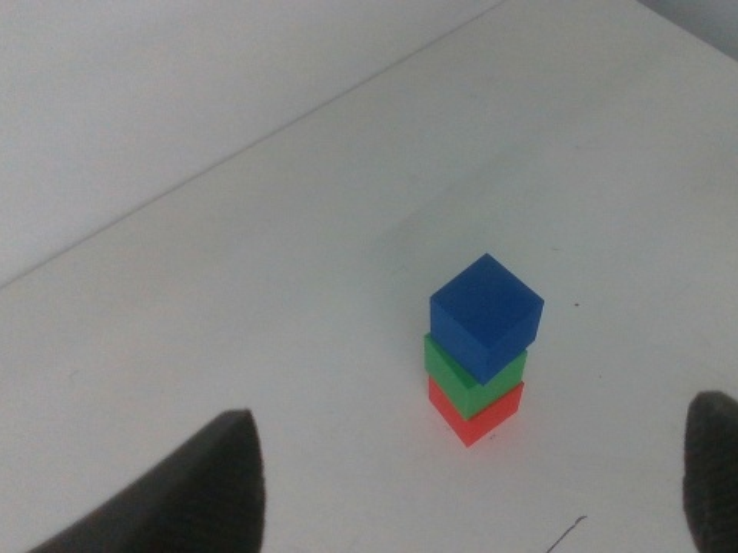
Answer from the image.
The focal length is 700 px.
To fit around the blue cube at <488, 307>, the fingers should spread 0.064 m.
